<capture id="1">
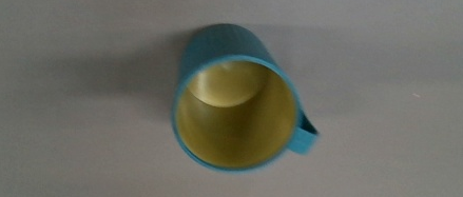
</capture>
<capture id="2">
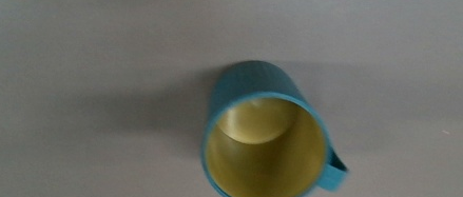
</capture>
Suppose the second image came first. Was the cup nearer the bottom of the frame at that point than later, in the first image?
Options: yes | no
yes
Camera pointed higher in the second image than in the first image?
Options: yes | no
yes
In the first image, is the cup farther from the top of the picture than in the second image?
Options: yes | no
no
